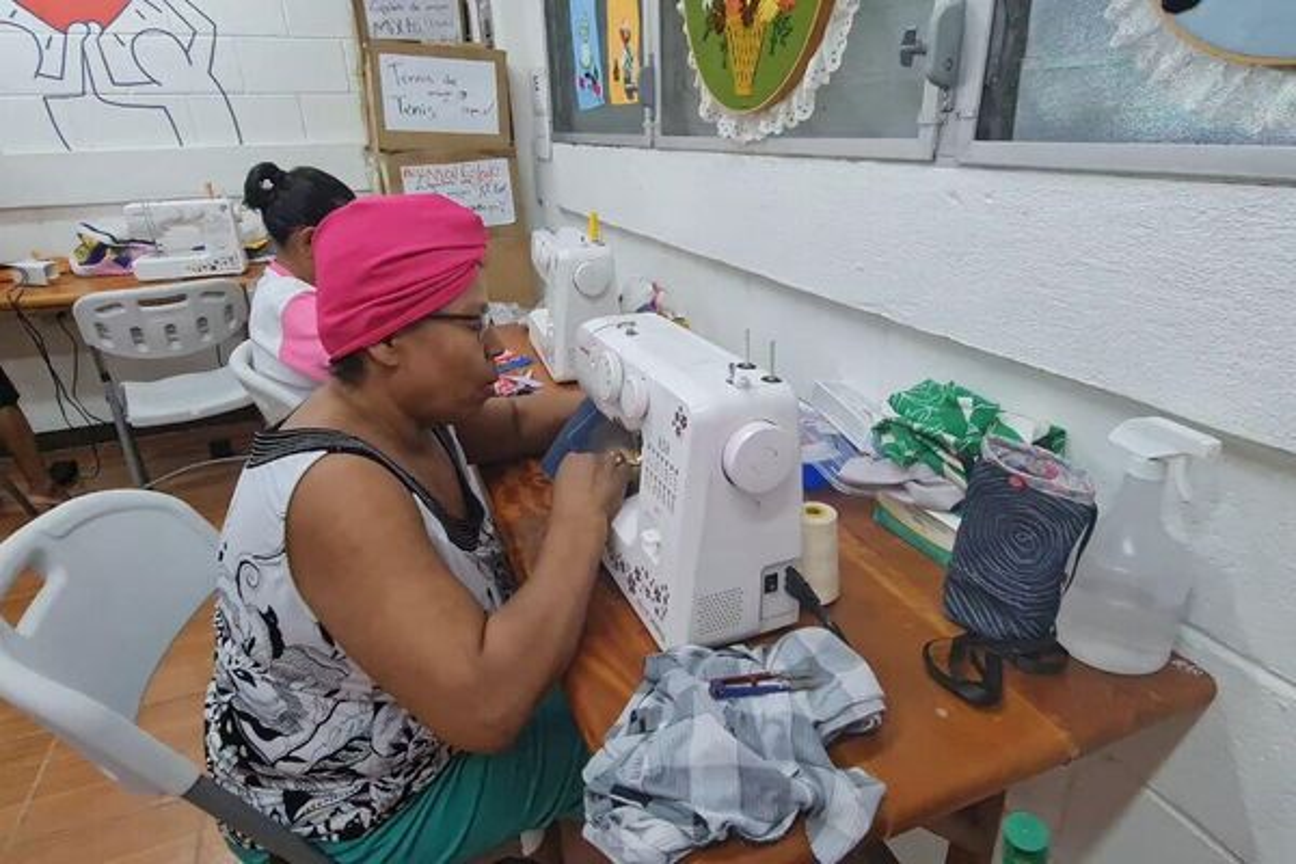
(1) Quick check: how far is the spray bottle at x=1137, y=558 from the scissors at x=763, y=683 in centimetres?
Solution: 40.4 cm
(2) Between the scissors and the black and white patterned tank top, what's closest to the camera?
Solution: The scissors
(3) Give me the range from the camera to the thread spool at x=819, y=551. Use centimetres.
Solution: 95.3 cm
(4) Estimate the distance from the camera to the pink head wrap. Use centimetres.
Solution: 93.7 cm
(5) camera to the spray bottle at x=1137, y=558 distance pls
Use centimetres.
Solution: 86.7 cm
